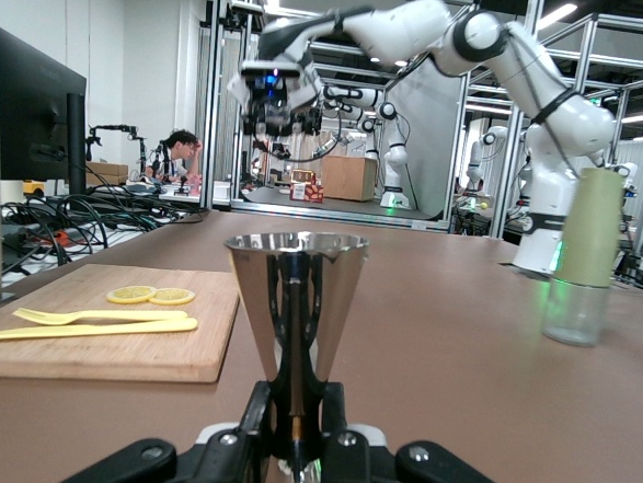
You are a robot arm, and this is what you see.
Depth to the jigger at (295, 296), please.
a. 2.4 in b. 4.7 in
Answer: b.
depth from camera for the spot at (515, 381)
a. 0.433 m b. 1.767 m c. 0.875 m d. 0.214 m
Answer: a.
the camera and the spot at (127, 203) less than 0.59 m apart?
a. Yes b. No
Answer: b.
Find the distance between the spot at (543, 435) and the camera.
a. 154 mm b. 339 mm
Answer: b.
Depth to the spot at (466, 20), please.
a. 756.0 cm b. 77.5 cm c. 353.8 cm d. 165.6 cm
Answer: b.
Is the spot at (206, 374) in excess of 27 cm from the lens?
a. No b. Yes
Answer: b.
